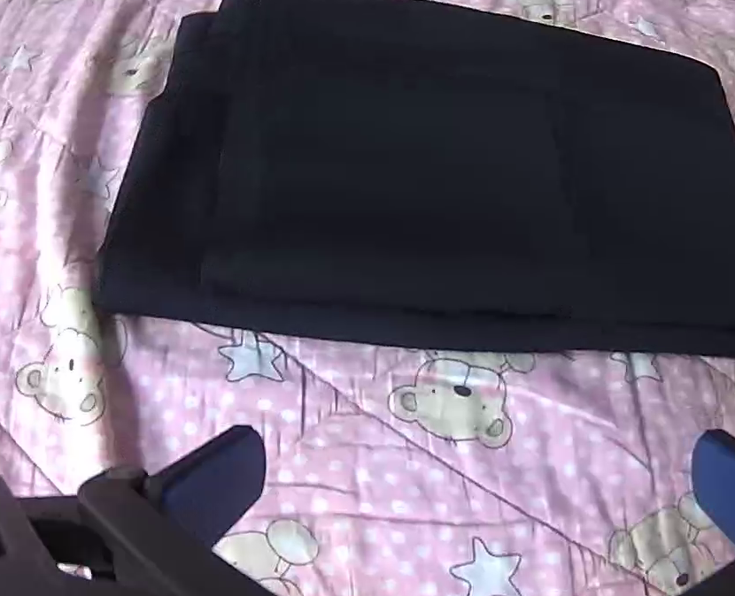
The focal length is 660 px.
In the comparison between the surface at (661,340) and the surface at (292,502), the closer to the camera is the surface at (292,502).
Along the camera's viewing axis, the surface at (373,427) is 10.4 inches out.
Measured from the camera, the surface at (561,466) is 10.4 inches away.
